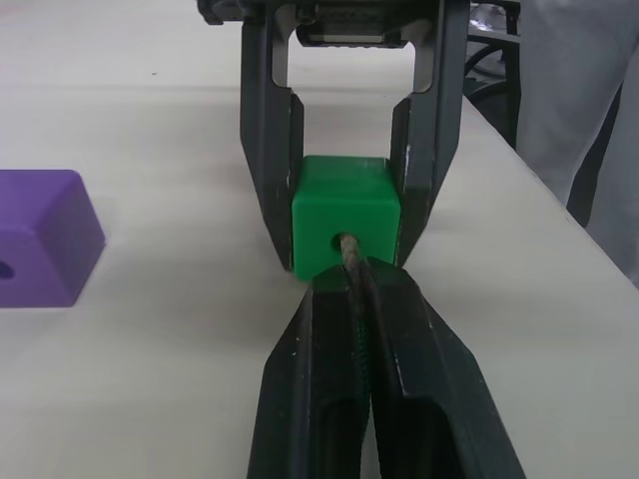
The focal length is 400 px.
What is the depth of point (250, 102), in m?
0.10
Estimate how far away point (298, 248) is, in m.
0.11
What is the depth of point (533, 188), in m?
0.17
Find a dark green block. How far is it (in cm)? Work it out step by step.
Position in the image: (347, 228)
Opposite edges: (292, 218), (399, 218)
Apparent span = 399 - 292 = 107 px
True span: about 2.8 cm
Depth = focal length * true span / apparent span = 400 * 2.8 / 107 = 10.5 cm
